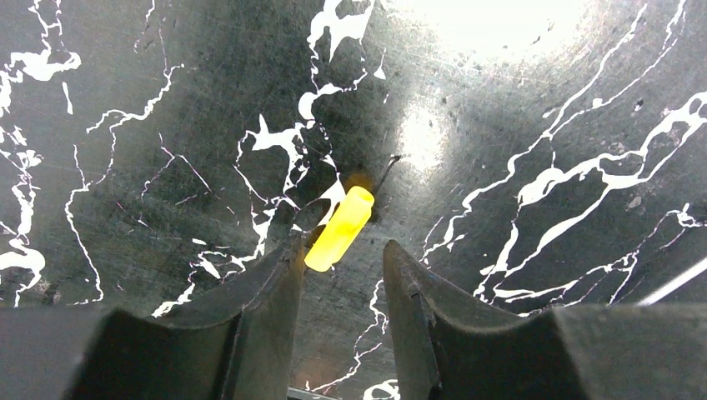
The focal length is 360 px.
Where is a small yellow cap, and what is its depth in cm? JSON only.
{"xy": [349, 218], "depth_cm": 15.0}
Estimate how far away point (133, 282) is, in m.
0.18
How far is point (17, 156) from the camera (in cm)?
14.1
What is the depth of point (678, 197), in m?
0.16
